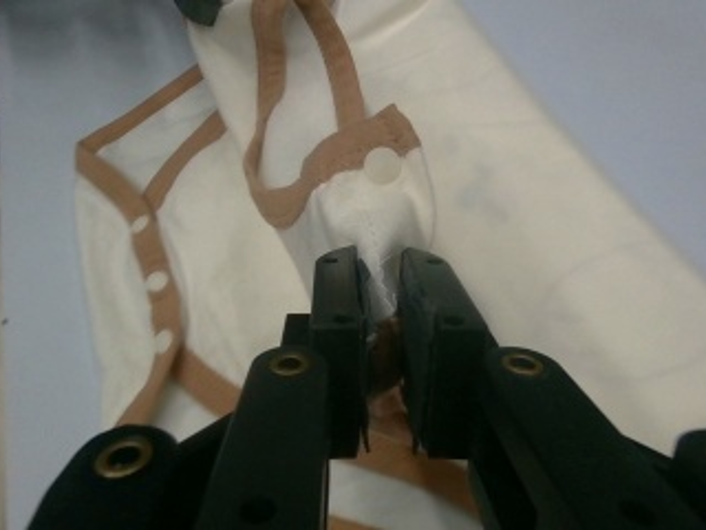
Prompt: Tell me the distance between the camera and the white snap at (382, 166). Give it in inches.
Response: 4.5 in

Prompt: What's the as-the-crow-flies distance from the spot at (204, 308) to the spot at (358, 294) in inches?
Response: 4.5 in

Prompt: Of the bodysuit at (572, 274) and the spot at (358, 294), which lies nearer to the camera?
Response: the spot at (358, 294)

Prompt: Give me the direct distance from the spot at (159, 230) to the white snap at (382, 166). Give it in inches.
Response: 4.9 in

